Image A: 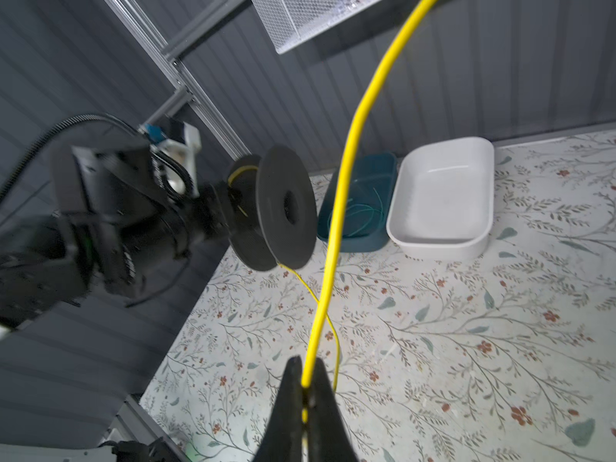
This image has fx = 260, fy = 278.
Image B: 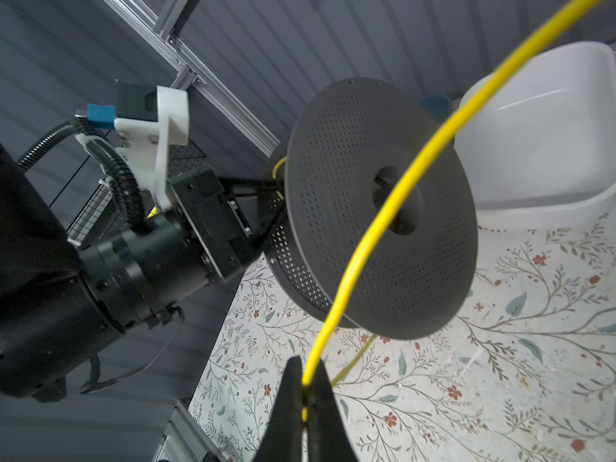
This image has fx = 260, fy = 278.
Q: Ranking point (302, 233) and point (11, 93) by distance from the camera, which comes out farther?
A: point (11, 93)
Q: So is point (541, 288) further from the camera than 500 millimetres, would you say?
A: no
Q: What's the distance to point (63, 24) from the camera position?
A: roughly 524 millimetres
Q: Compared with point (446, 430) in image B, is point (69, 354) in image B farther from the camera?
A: no
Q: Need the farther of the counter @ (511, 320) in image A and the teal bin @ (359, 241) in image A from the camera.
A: the teal bin
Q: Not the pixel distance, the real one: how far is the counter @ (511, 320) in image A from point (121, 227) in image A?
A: roughly 485 millimetres
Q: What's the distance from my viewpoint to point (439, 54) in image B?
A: roughly 484 millimetres
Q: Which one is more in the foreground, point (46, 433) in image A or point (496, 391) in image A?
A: point (496, 391) in image A
